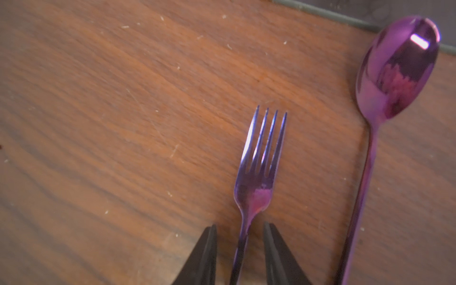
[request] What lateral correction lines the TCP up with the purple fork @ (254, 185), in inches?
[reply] Right by 0.5 in
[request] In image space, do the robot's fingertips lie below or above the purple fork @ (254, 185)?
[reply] Below
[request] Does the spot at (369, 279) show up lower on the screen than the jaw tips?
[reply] Yes
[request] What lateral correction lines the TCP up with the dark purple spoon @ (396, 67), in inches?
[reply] Right by 3.4 in
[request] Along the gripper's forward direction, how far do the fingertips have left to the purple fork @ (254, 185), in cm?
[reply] 1.4 cm
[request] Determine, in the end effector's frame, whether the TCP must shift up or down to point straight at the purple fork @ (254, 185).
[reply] Up
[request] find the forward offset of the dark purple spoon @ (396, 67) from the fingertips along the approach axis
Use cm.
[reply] 3.1 cm
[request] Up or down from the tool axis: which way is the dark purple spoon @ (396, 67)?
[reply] Up
